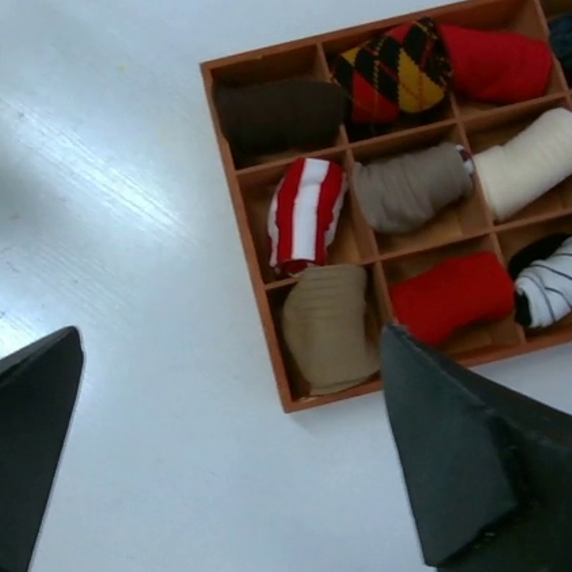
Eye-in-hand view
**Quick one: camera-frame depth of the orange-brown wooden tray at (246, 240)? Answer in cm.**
Around 38.1 cm.

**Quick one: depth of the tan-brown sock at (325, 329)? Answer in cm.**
Around 36.0 cm.

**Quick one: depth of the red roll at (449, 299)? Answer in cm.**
Around 37.2 cm.

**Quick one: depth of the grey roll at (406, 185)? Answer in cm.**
Around 37.6 cm.

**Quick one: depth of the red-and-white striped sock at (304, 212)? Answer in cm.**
Around 37.4 cm.

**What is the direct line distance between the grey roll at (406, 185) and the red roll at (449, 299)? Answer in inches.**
My estimate is 3.4 in.

